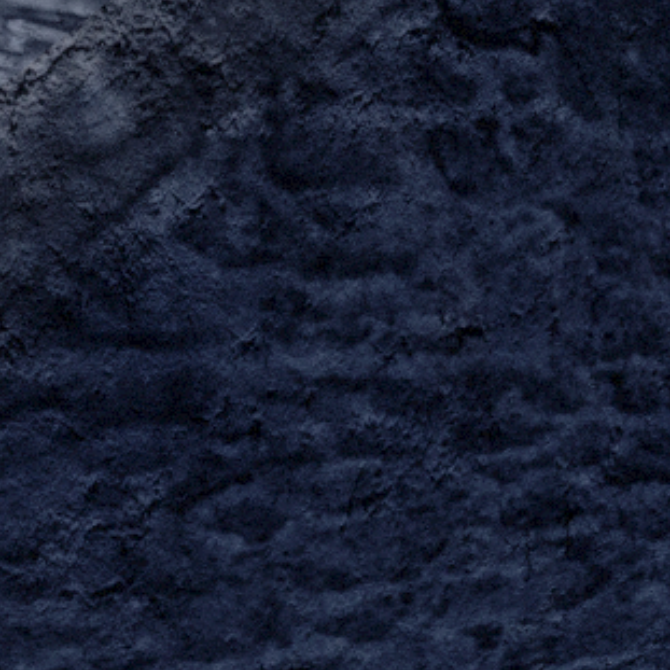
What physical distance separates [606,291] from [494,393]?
1.49 ft

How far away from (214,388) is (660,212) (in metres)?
1.37

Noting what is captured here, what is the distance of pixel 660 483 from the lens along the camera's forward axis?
2.15 metres

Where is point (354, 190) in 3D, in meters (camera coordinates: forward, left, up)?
(1.74, -0.06, 0.33)

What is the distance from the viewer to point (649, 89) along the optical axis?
195 cm

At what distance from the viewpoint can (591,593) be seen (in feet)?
6.96

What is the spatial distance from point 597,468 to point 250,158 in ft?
4.41

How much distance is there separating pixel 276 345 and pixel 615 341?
1024mm

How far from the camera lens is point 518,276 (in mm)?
1897

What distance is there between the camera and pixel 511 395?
1937mm

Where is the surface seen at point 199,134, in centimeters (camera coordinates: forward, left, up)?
(163, 28, 41)

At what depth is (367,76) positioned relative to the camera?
5.65ft

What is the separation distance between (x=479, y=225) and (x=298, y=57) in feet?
1.89

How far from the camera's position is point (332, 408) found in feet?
5.86

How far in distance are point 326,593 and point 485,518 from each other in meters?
0.52

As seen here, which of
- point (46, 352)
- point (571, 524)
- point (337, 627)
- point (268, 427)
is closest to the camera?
point (46, 352)

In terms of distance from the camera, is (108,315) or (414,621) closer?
(108,315)

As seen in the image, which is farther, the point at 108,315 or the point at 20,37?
the point at 20,37

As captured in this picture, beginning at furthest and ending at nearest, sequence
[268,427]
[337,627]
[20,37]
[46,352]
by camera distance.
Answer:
1. [20,37]
2. [337,627]
3. [268,427]
4. [46,352]

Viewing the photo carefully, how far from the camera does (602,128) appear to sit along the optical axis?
1918 millimetres

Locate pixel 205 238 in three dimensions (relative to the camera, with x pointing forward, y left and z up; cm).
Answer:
(166, 28, 20)

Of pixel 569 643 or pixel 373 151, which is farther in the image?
pixel 569 643

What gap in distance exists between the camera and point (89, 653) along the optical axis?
168 cm
